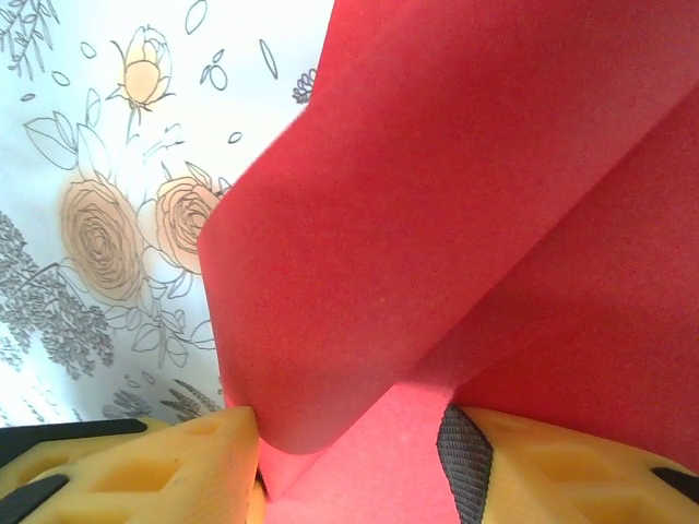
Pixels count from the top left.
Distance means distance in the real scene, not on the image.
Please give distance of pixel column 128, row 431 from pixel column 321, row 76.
approximately 11.0 centimetres
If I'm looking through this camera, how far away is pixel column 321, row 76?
approximately 8.3 centimetres
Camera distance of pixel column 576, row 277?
approximately 6.8 centimetres
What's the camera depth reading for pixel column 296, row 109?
approximately 8.9 centimetres
